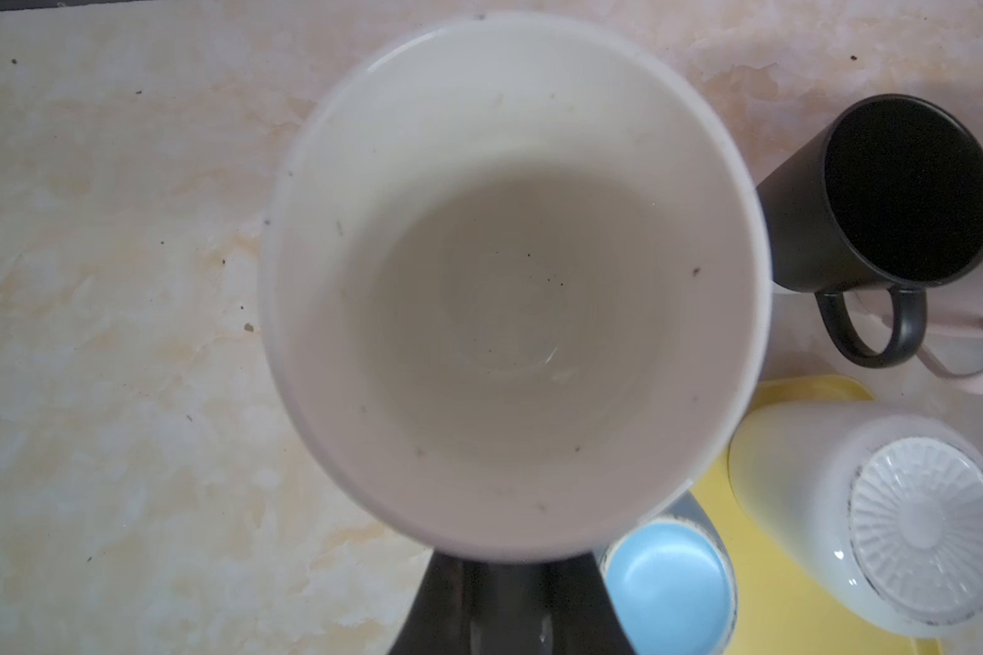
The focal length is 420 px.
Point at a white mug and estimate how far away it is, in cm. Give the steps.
Pixel: (861, 483)
Endpoints: (826, 589), (968, 443)
Apparent size = √((968 - 826)² + (589 - 443)²) = 204 px
Real size ≈ 9.0 cm
Distance = focal length × real size / apparent size = 420 × 9.0 / 204 = 18.5 cm
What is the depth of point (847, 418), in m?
0.203
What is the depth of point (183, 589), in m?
0.250
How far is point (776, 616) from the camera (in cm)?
25.9
